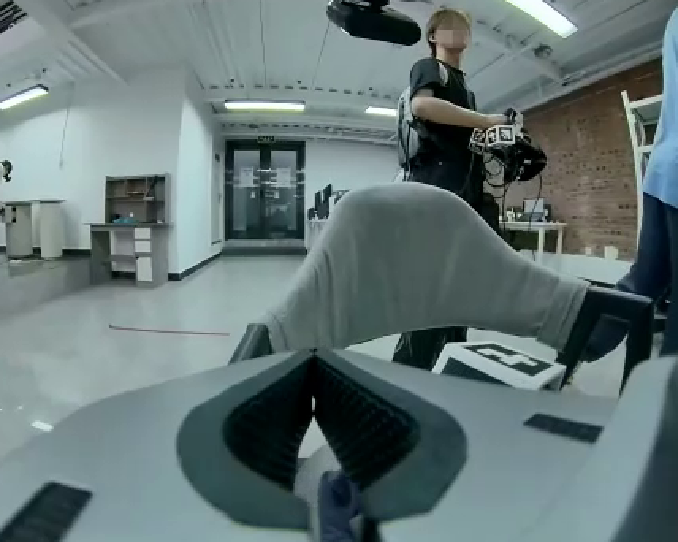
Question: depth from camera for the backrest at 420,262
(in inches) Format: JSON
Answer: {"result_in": 16.4}

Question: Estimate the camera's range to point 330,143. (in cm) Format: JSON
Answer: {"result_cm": 426.0}

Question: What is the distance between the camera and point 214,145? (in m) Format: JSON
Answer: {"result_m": 3.457}

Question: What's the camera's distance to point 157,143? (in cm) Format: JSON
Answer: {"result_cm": 208.2}

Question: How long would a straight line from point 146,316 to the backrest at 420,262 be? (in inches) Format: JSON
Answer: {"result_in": 79.3}

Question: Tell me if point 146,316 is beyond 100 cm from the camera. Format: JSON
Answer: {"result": true}

